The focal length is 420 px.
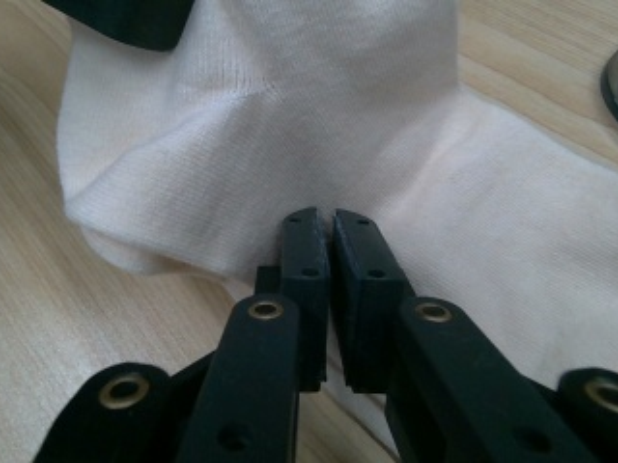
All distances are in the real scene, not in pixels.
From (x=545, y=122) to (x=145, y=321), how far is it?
13.5 centimetres

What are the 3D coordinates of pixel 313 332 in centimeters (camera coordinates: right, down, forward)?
(0.1, 1.8, 7.3)

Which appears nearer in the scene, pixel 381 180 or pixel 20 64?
pixel 381 180

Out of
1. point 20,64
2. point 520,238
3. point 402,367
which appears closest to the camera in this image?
point 402,367

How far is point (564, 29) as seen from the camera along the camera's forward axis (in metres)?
0.16

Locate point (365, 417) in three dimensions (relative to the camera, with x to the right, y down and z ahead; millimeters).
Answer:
(13, 42, 94)

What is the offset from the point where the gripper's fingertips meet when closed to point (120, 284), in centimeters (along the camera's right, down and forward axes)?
(-5.6, 0.8, 0.2)

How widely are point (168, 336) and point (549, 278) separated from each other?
0.298 feet

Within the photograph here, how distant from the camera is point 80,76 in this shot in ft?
0.26

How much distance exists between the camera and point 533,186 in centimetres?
10.3

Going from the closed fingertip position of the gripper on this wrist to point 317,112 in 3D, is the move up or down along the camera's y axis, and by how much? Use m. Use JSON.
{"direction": "up", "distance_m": 0.031}

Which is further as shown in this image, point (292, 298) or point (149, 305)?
point (149, 305)

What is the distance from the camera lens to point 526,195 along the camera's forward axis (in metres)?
0.10

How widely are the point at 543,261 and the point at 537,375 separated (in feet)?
0.08

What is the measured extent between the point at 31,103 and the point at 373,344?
6.01 inches

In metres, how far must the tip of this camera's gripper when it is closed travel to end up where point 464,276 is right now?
0.04

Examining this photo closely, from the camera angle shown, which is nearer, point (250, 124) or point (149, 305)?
point (250, 124)

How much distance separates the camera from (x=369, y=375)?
7.4 centimetres

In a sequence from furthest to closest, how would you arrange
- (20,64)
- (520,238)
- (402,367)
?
(20,64) → (520,238) → (402,367)

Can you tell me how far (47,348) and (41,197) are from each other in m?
0.05

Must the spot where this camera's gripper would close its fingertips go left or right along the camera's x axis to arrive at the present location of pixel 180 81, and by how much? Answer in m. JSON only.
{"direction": "left", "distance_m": 0.027}

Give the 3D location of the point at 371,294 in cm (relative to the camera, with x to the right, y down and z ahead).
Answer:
(1.0, 1.0, 7.0)

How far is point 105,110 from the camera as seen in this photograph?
7.9cm

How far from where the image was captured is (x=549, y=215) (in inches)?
3.89

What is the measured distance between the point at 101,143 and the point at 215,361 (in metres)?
0.05

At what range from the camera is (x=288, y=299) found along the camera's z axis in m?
0.07

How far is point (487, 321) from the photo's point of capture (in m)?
0.09
